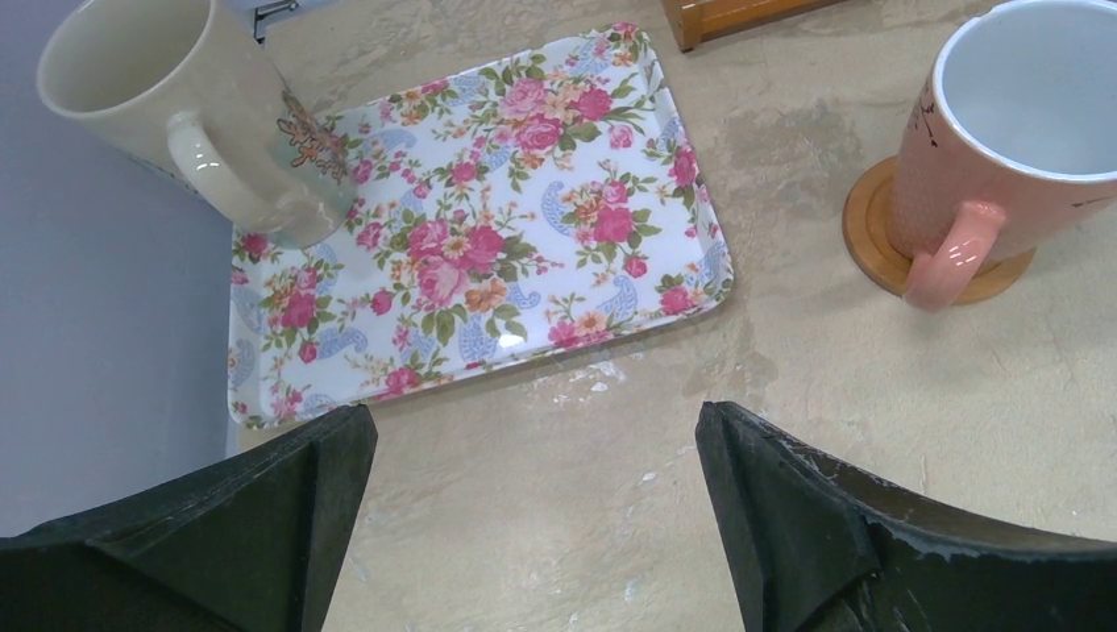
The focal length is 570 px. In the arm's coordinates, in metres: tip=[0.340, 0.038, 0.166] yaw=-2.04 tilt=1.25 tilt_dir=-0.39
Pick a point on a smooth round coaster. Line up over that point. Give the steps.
Smooth round coaster: at (876, 250)
Where the gripper would land: (613, 490)
Offset right in the image ≈ 0.142 m
Offset up in the image ≈ 0.114 m
Image right, in the arm's axes = (cos(yaw), sin(yaw)) = (cos(-2.04), sin(-2.04)) = (-0.452, -0.892)
Image up, in the arm's axes = (-sin(yaw), cos(yaw)) = (0.892, -0.452)
Move = offset right × image right + offset up × image up = 0.142 × (-0.452, -0.892) + 0.114 × (0.892, -0.452) = (0.038, -0.178) m
Target = tip + move = (0.340, 0.038) + (0.038, -0.178) = (0.378, -0.140) m
Length of the move = √(0.038² + (-0.178)²) = 0.182 m
Already lined up (within 0.02 m)? 0.182 ≥ 0.02, so no
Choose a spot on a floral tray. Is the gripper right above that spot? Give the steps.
Floral tray: at (489, 250)
Where the gripper would land: (613, 490)
Offset right in the image ≈ -0.070 m
Offset up in the image ≈ 0.140 m
Image right, in the arm's axes = (cos(yaw), sin(yaw)) = (cos(-2.04), sin(-2.04)) = (-0.452, -0.892)
Image up, in the arm's axes = (-sin(yaw), cos(yaw)) = (0.892, -0.452)
Move = offset right × image right + offset up × image up = -0.070 × (-0.452, -0.892) + 0.140 × (0.892, -0.452) = (0.157, -0.001) m
Target = tip + move = (0.340, 0.038) + (0.157, -0.001) = (0.497, 0.037) m
Length of the move = √(0.157² + (-0.001)²) = 0.157 m
Lined up (within 0.02 m)? 0.157 ≥ 0.02, so no
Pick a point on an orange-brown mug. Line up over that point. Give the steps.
Orange-brown mug: at (1016, 124)
Where the gripper would land: (613, 490)
Offset right in the image ≈ 0.191 m
Offset up in the image ≈ 0.143 m
Image right, in the arm's axes = (cos(yaw), sin(yaw)) = (cos(-2.04), sin(-2.04)) = (-0.452, -0.892)
Image up, in the arm's axes = (-sin(yaw), cos(yaw)) = (0.892, -0.452)
Move = offset right × image right + offset up × image up = 0.191 × (-0.452, -0.892) + 0.143 × (0.892, -0.452) = (0.041, -0.235) m
Target = tip + move = (0.340, 0.038) + (0.041, -0.235) = (0.381, -0.197) m
Length of the move = √(0.041² + (-0.235)²) = 0.239 m
Already lined up (within 0.02 m)? 0.239 ≥ 0.02, so no
